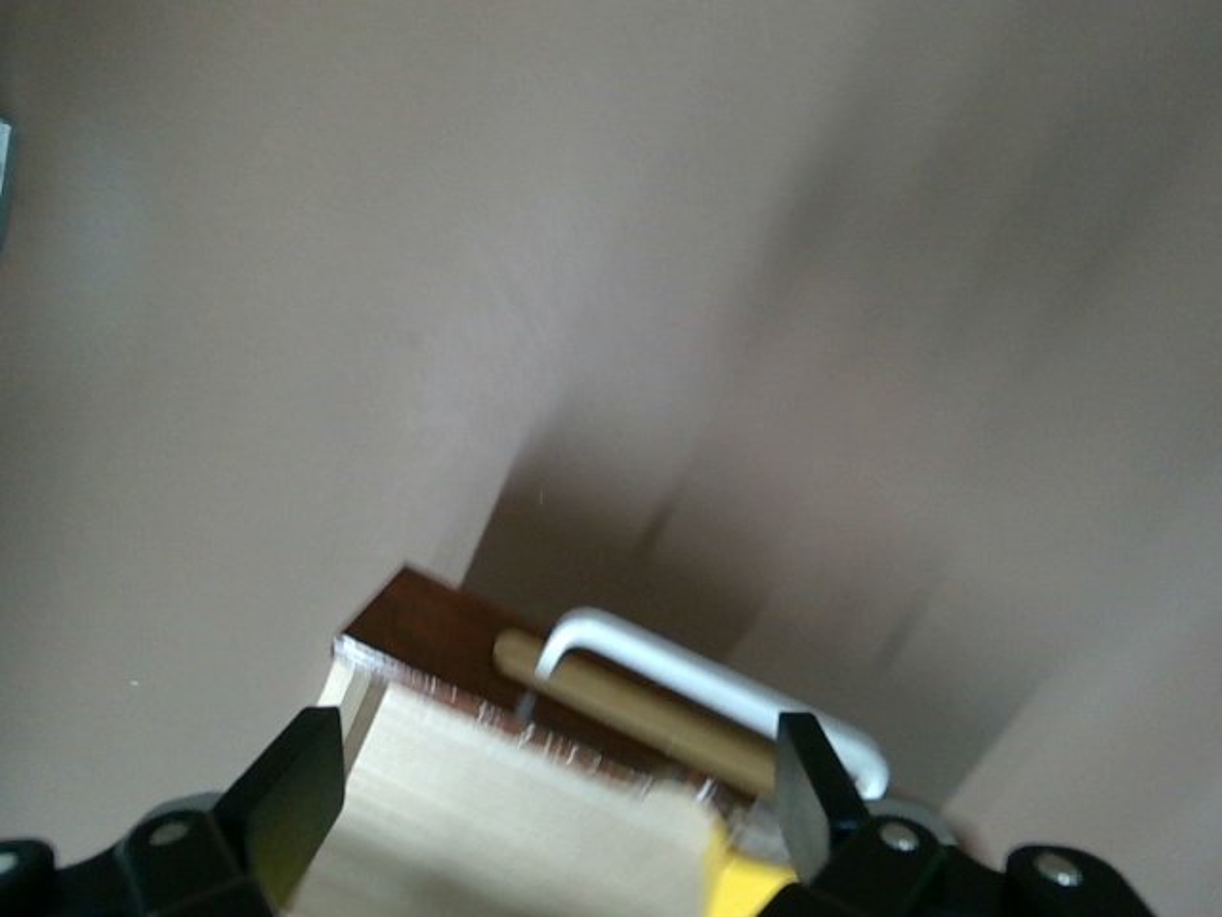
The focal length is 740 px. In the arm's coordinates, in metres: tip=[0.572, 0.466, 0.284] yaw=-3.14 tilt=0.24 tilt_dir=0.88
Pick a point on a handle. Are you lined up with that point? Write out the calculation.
Handle: at (694, 677)
Going straight down, the gripper lands at: (668, 419)
Gap right in the picture ≈ 0.023 m
Gap up in the picture ≈ -0.093 m
Picture right, in the arm's axes = (cos(yaw), sin(yaw)) = (cos(-3.14), sin(-3.14)) = (-1.000, -0.002)
Picture up, in the arm's axes = (-sin(yaw), cos(yaw)) = (0.002, -1.000)
Move = gap right × picture right + gap up × picture up = 0.023 × (-1.000, -0.002) + (-0.093) × (0.002, -1.000) = (-0.023, 0.093) m
New position = tip + move = (0.572, 0.466) + (-0.023, 0.093) = (0.549, 0.559) m
Length of the move = √((-0.023)² + 0.093²) = 0.096 m
Lined up (within 0.02 m)? 0.096 ≥ 0.02, so no
